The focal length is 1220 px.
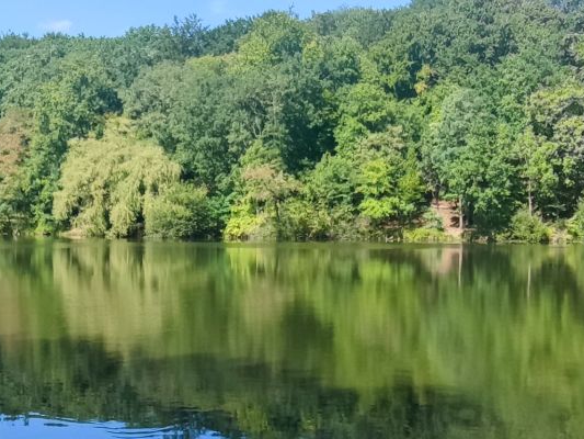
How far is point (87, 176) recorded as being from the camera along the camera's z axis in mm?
53822

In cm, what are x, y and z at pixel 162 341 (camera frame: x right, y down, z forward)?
(-171, 160, 1587)

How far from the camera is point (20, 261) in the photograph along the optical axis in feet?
114

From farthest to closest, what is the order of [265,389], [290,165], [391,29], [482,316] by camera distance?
1. [391,29]
2. [290,165]
3. [482,316]
4. [265,389]

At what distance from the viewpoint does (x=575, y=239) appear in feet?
161

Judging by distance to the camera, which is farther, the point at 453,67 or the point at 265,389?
the point at 453,67

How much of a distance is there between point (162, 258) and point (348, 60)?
2862 cm

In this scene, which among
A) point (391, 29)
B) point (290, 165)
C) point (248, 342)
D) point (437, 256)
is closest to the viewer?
point (248, 342)

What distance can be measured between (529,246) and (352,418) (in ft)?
117

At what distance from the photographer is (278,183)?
52.3 meters

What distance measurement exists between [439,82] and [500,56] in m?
3.69

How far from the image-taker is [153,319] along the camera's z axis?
1848cm

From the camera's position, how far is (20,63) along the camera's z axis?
74.0 m

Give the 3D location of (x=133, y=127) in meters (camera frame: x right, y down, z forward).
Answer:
(-7.71, -4.42, 58.26)

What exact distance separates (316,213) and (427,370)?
3870 cm

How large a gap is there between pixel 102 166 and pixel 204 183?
5.11 m

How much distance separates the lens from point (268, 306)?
20642 mm

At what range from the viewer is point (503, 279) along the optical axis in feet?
91.5

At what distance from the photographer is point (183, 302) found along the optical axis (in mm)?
21397

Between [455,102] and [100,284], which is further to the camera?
[455,102]

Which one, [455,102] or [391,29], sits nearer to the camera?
[455,102]

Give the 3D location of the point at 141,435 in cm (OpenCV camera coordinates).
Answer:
(-133, 189, 1061)

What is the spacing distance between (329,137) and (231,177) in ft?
21.0
